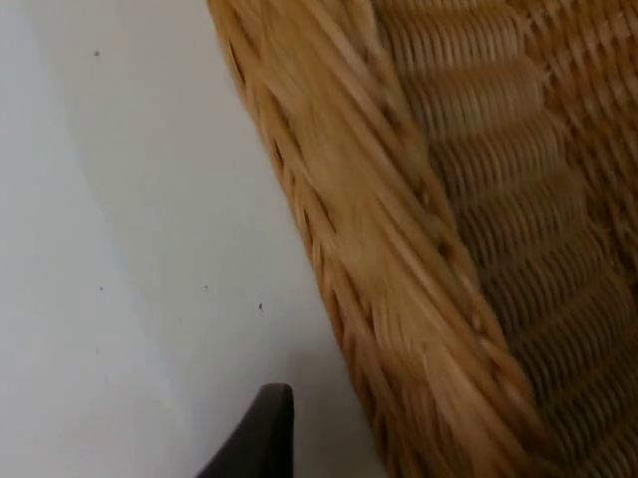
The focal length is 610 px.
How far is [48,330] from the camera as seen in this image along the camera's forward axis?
0.144 metres

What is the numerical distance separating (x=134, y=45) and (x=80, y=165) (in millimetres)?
44

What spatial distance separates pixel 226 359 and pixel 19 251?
5.9 cm

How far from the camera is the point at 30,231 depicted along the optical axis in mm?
148

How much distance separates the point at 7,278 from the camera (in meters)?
0.142

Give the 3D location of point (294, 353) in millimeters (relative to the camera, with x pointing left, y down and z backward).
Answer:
(8, 31, -181)

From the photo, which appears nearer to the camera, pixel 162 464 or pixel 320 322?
pixel 162 464

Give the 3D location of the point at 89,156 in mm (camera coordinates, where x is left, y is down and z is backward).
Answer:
(62, -25, -163)

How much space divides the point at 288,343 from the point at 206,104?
78 millimetres

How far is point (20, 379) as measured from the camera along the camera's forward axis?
0.451 feet

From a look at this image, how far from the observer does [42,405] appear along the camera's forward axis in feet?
0.454

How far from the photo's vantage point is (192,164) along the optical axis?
0.180 m

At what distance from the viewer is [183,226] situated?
172 mm

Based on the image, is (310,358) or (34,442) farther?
(310,358)

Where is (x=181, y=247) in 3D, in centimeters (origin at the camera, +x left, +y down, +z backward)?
(3.9, -0.1, -17.0)

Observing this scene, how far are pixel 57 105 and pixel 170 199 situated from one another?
3.8cm

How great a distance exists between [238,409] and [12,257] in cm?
6.8

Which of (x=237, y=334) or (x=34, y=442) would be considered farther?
(x=237, y=334)

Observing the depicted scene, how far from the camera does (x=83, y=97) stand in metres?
0.167

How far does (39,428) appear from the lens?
0.136 metres

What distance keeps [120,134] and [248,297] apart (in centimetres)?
5.8
